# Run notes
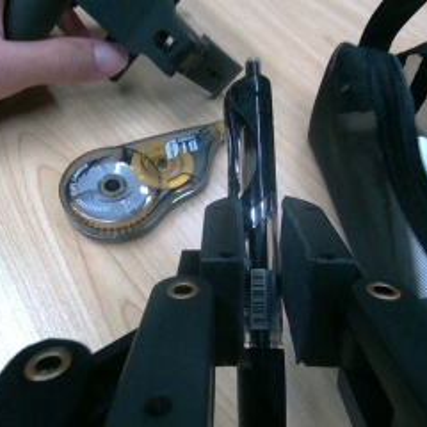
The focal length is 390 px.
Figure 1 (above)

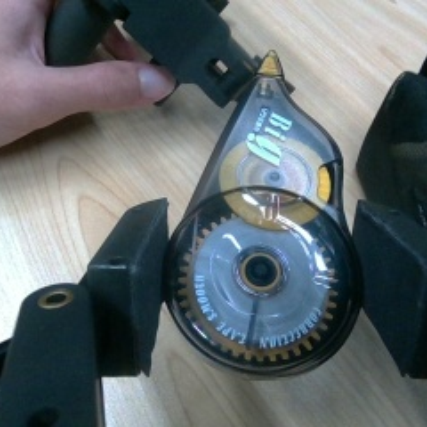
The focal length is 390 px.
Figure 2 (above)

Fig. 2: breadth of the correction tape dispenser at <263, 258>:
4.3 cm
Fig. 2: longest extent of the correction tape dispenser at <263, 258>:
6.7 cm
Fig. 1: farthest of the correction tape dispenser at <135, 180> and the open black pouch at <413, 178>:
the correction tape dispenser
